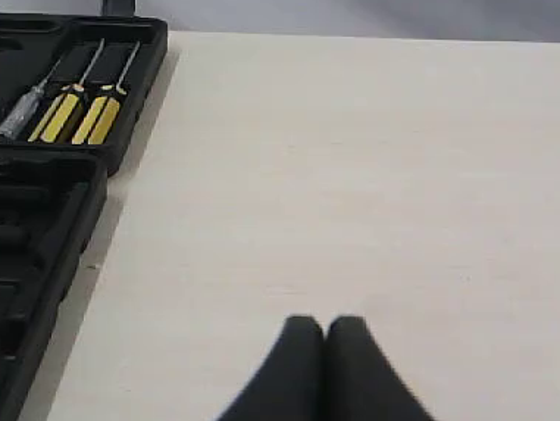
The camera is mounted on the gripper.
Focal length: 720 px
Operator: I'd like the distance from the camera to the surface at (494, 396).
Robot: 33.0cm.
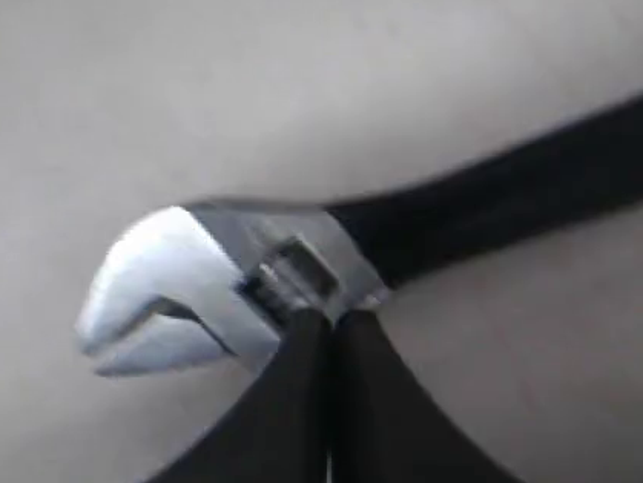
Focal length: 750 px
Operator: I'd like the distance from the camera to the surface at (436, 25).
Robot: 15.4cm.
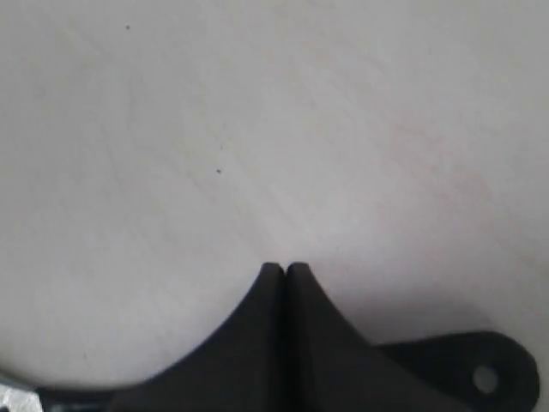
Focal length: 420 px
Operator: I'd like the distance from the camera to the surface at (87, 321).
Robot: 12.0cm.
